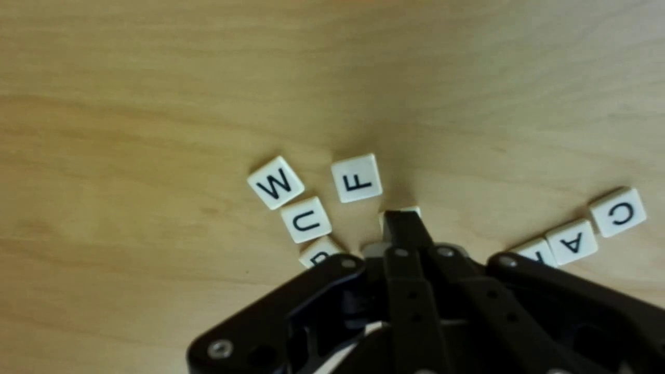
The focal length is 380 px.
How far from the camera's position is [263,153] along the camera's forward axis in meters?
0.163

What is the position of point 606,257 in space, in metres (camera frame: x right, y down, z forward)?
(0.129, 0.033, 0.182)

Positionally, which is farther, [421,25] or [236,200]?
[236,200]

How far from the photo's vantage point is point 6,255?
0.190m

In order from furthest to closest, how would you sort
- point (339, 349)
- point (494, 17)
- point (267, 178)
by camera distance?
point (267, 178)
point (494, 17)
point (339, 349)

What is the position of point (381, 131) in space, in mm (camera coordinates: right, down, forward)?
(19, -24, 158)

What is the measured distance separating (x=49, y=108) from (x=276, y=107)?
9.4 cm

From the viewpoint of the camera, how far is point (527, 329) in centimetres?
8.4

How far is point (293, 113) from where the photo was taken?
0.156 meters

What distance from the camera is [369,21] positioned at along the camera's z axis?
140mm

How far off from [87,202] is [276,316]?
0.130 m

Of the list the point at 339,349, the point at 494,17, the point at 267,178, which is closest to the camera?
the point at 339,349

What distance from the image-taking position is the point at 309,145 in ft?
0.529

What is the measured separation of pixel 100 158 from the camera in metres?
0.166

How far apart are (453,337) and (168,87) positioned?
0.136 metres

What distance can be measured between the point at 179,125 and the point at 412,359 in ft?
0.430

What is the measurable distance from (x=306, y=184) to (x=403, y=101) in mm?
55

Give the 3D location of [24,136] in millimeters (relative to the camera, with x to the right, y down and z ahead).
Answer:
(-132, -23, 163)

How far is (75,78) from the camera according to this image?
15.2 centimetres

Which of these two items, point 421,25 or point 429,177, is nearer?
point 421,25

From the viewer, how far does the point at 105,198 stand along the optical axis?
0.573 ft

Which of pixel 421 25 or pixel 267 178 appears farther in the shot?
pixel 267 178

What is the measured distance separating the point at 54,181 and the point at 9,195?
24 mm
